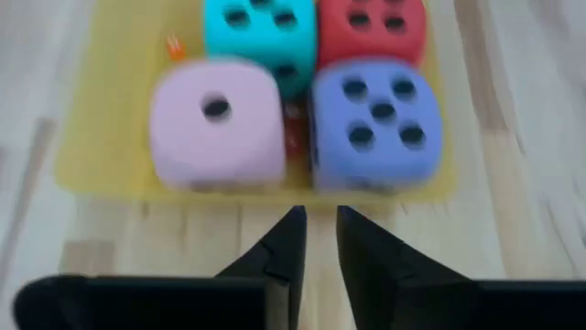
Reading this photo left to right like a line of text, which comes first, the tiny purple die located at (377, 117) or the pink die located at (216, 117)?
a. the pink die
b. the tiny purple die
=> a.
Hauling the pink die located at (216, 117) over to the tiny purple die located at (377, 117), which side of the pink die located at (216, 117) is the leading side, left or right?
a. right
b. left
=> a.
